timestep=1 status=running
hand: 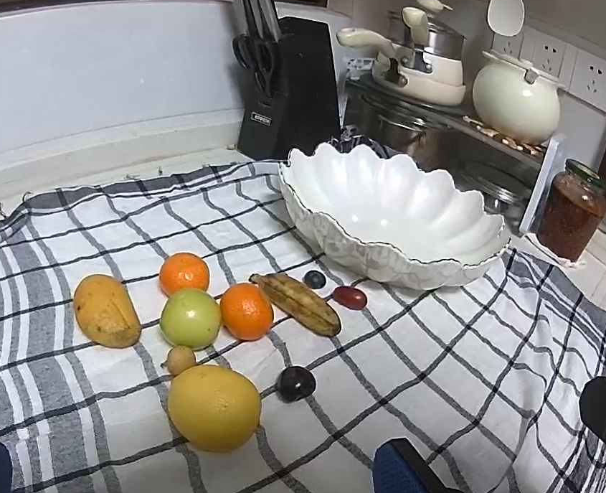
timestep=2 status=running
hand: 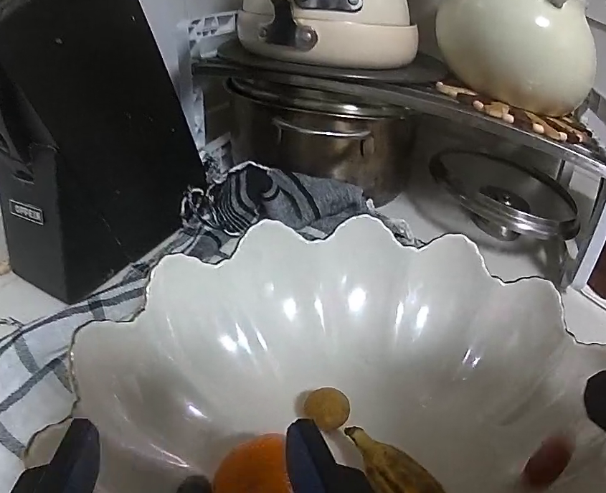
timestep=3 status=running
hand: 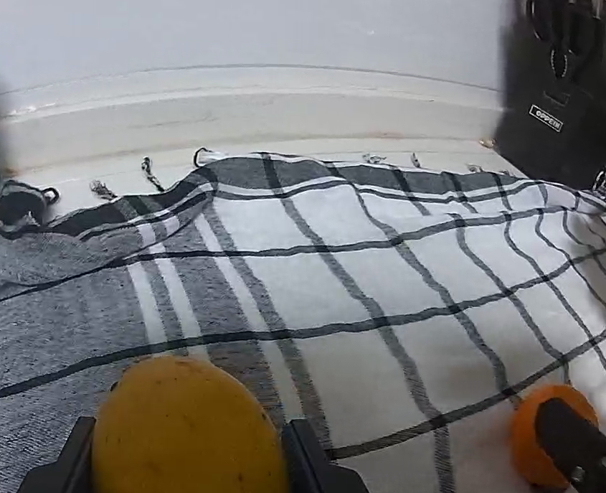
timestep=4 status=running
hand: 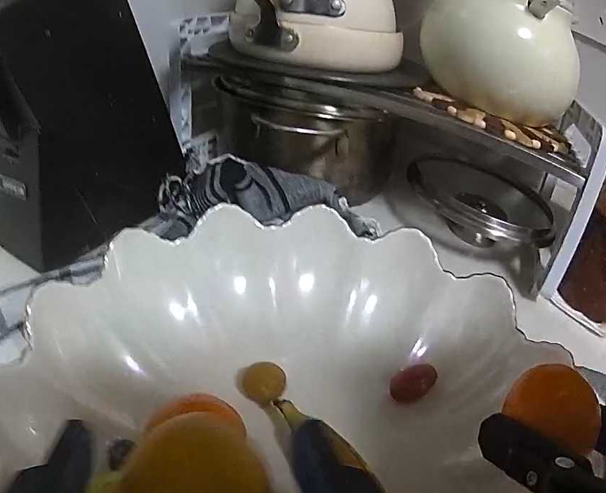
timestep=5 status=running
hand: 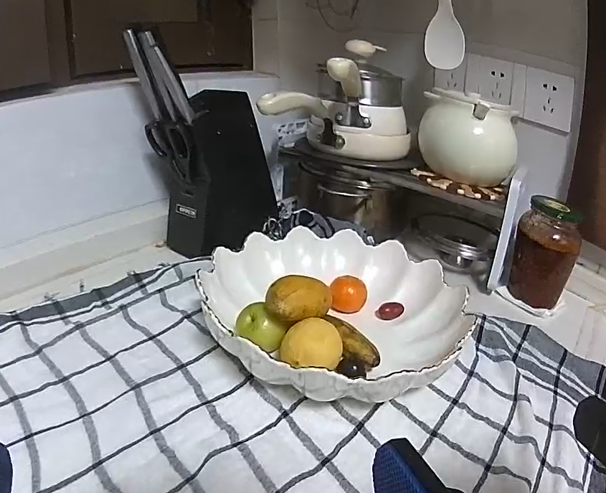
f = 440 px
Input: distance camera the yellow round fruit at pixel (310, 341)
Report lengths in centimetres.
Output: 37.2
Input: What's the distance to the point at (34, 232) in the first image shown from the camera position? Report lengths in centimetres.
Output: 43.7
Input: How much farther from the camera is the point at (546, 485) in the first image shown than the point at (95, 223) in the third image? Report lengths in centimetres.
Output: 6.1
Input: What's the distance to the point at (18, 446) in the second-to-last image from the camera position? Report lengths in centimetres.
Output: 13.3
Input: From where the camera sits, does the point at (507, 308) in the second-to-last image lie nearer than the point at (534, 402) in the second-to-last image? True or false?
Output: False.
